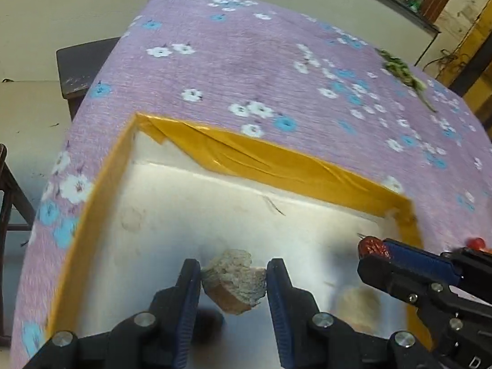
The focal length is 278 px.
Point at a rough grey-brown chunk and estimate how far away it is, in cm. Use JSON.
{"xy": [235, 281], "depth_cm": 10.4}
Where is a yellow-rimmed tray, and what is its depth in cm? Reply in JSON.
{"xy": [272, 159], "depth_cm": 18.2}
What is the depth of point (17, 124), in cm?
97.9
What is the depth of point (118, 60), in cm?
24.9
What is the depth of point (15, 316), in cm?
11.5
